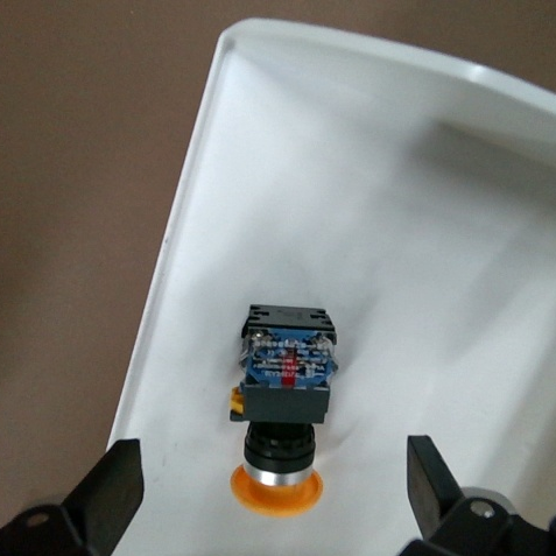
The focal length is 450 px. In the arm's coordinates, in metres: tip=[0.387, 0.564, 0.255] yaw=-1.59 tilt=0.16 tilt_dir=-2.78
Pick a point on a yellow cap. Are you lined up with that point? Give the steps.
Yellow cap: at (267, 500)
Spot straight below the gripper: (274, 421)
Error right in the picture ≈ -0.004 m
Error up in the picture ≈ -0.041 m
Picture right, in the arm's axes = (cos(yaw), sin(yaw)) = (cos(-1.59), sin(-1.59)) = (-0.019, -1.000)
Picture up, in the arm's axes = (-sin(yaw), cos(yaw)) = (1.000, -0.019)
Move = error right * picture right + error up * picture up = -0.004 * (-0.019, -1.000) + (-0.041) * (1.000, -0.019) = (-0.041, 0.005) m
Target = tip + move = (0.387, 0.564) + (-0.041, 0.005) = (0.346, 0.569) m
Distance to move = sqrt((-0.041)^2 + 0.005^2) = 0.041 m
Lined up (within 0.02 m)? 0.041 >= 0.02, so no
